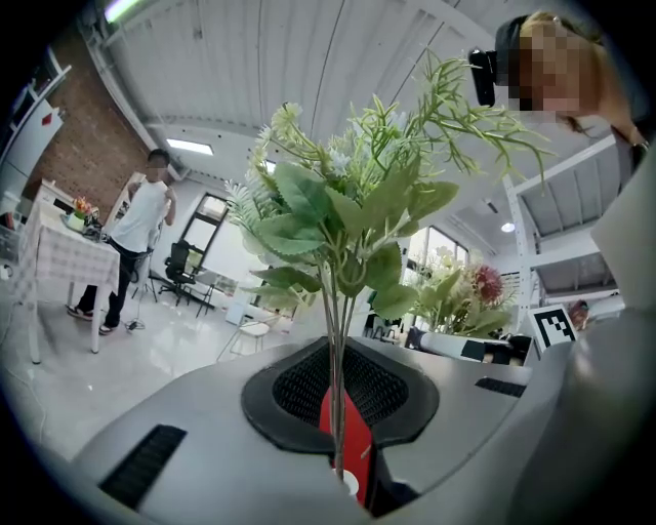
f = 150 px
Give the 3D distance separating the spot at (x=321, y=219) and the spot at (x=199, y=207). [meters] 4.838
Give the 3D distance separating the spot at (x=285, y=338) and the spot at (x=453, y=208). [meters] 3.507
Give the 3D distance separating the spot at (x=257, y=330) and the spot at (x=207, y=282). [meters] 1.760
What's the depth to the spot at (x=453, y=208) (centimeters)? 180.7
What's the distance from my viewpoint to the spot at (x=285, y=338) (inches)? 104.4
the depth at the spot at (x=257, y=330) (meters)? 1.508
